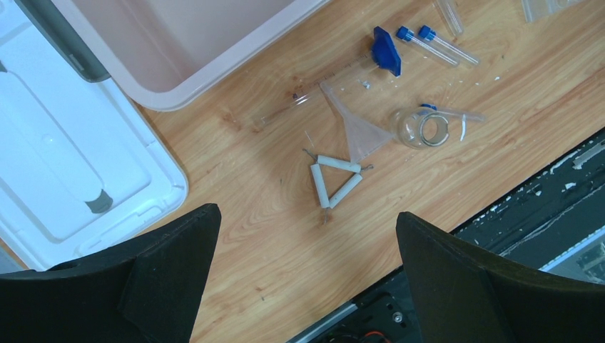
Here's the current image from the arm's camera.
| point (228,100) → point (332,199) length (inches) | 6.8 |
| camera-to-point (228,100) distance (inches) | 14.3 |
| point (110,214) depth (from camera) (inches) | 14.7 |
